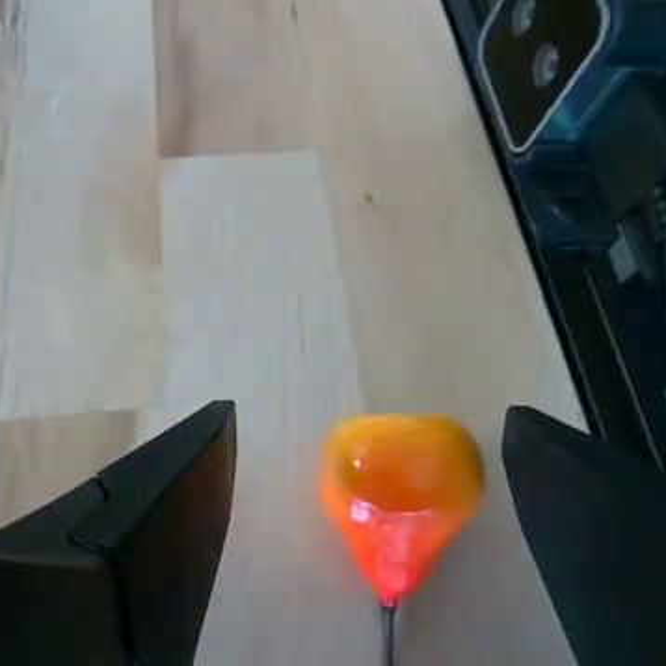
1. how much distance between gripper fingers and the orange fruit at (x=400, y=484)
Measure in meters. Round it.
0.01 m
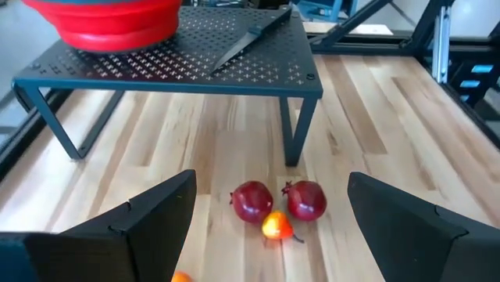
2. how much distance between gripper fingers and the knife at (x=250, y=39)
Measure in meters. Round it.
0.26 m
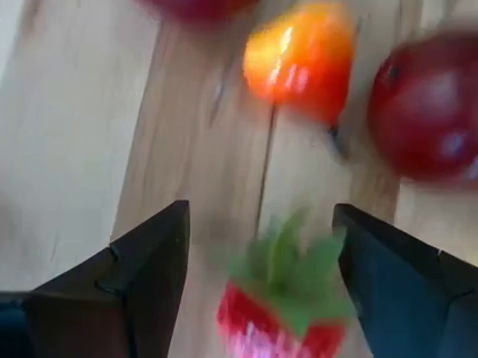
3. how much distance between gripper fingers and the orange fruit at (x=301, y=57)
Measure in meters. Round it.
0.05 m
